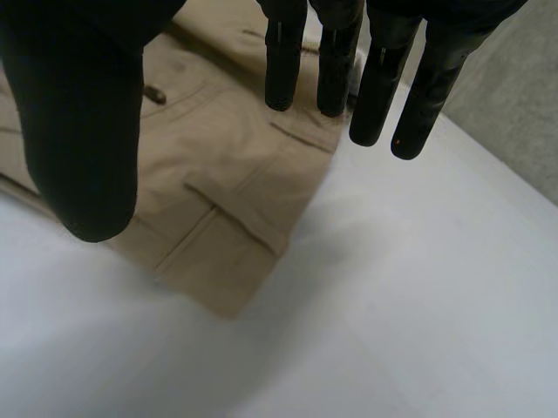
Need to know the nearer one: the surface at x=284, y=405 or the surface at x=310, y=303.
the surface at x=284, y=405
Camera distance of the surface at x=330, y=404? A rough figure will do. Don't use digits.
fifteen centimetres
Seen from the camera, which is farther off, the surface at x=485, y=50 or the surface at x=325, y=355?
the surface at x=485, y=50
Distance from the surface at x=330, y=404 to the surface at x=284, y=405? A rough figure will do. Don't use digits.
two centimetres
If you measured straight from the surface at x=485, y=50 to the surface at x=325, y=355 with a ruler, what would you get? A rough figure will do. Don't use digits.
sixty-one centimetres
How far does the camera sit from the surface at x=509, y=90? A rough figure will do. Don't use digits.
fifty-five centimetres
